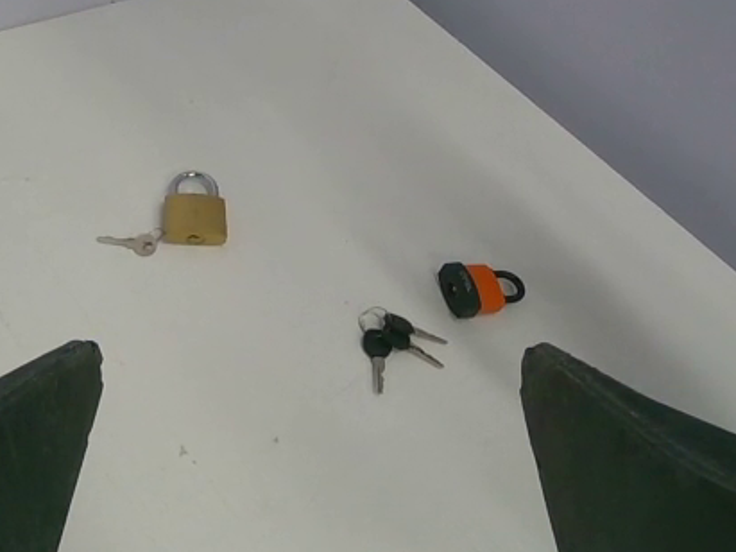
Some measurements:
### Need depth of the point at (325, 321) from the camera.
~20.9 inches

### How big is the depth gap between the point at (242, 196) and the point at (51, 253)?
~3.3 inches

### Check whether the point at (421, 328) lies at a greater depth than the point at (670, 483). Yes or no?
yes

